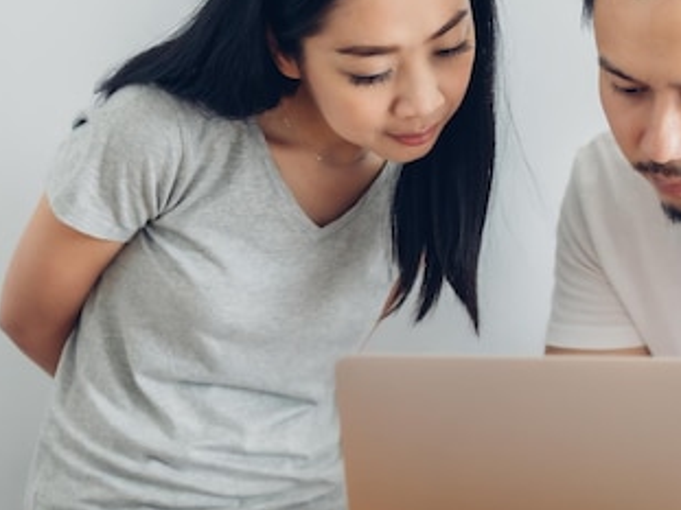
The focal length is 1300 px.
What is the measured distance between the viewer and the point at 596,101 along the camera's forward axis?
6.22 ft

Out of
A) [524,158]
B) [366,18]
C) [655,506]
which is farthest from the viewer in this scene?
[524,158]

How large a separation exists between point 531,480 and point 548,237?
1.12m

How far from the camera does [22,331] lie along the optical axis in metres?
1.66

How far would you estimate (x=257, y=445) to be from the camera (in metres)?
1.57

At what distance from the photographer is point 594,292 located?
1617mm

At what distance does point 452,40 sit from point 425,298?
0.36 metres

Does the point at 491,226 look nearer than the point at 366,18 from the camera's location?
No

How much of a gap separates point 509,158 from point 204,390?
0.61 m

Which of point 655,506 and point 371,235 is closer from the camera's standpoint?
point 655,506

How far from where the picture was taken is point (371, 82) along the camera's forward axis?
4.76ft

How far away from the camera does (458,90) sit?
1.49 m

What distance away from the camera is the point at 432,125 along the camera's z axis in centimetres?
149

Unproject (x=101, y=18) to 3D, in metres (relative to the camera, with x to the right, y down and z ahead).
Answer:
(-0.34, -0.34, 1.92)

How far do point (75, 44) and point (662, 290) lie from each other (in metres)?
0.92

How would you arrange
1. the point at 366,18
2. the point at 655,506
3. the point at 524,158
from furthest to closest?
the point at 524,158, the point at 366,18, the point at 655,506

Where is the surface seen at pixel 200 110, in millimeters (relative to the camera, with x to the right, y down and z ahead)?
(-161, -166, 1531)

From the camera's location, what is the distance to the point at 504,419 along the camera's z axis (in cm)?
81

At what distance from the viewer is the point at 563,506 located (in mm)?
818

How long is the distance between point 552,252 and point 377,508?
112 centimetres

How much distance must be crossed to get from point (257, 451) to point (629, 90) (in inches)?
24.1

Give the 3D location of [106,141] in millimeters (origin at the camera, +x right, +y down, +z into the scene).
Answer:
(-264, -128, 1504)

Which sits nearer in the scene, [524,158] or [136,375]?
[136,375]
